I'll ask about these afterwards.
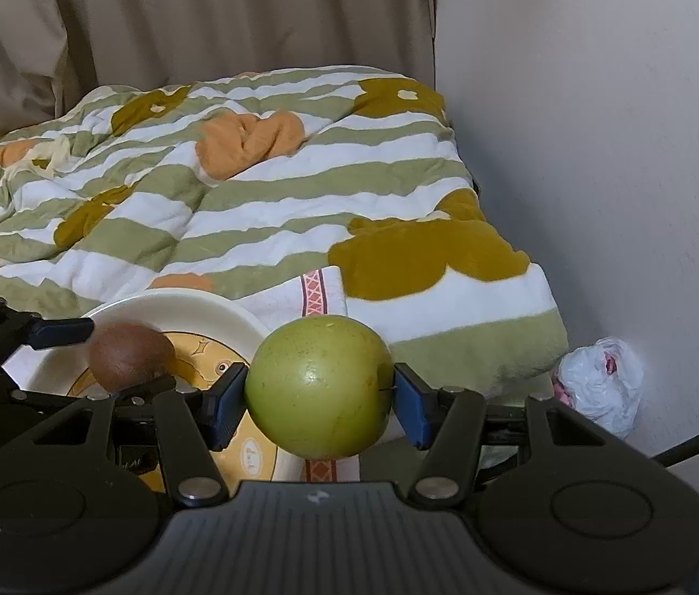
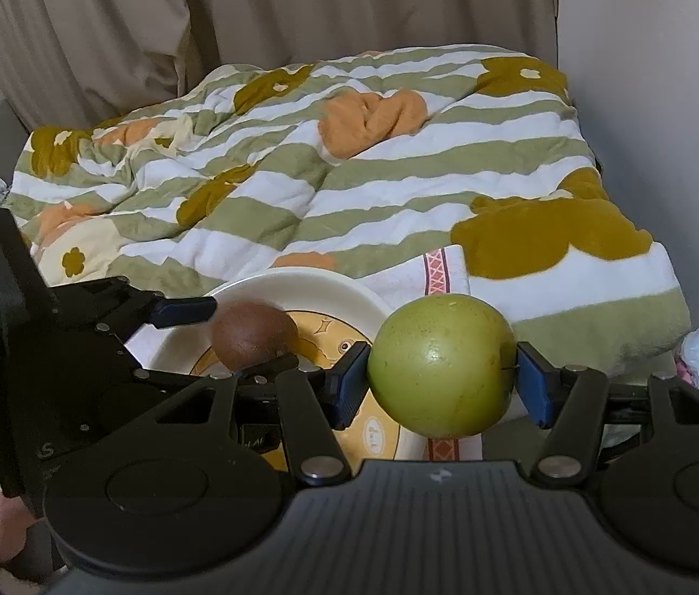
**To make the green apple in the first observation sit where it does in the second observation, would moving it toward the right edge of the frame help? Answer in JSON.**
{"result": "yes"}

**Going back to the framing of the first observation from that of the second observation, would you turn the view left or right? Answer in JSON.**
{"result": "right"}

